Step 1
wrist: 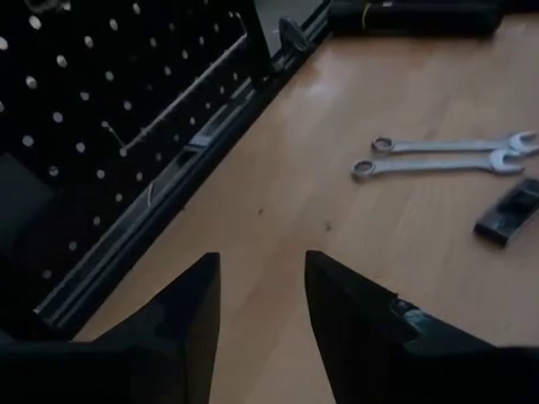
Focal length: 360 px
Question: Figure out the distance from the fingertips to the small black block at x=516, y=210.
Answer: 10.5 in

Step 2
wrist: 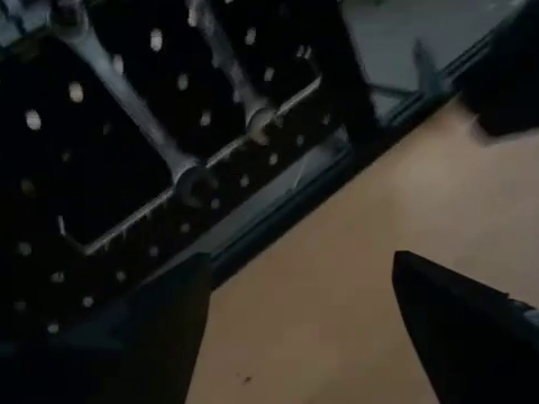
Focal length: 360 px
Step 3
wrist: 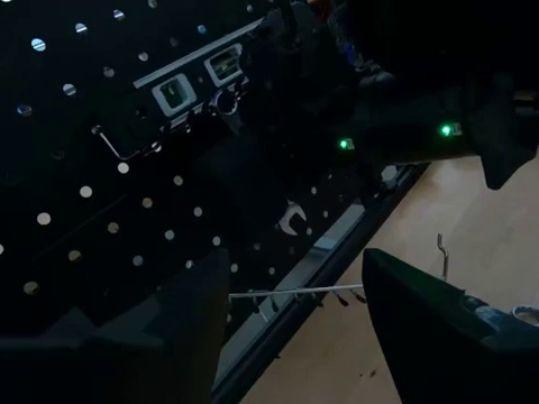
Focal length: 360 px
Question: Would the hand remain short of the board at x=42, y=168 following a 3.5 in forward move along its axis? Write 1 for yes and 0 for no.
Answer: 1

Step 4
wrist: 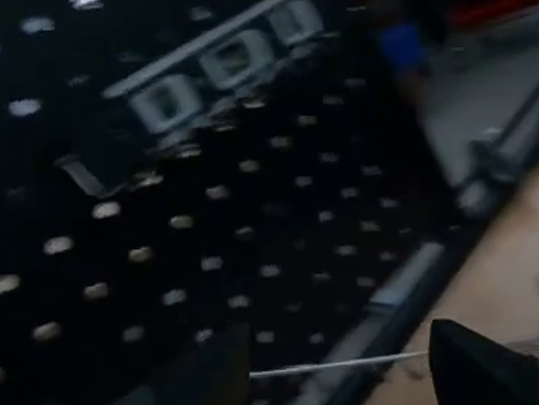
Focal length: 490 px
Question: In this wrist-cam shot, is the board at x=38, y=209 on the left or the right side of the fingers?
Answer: left

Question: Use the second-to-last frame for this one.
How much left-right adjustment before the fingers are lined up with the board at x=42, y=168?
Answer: 6.3 in left

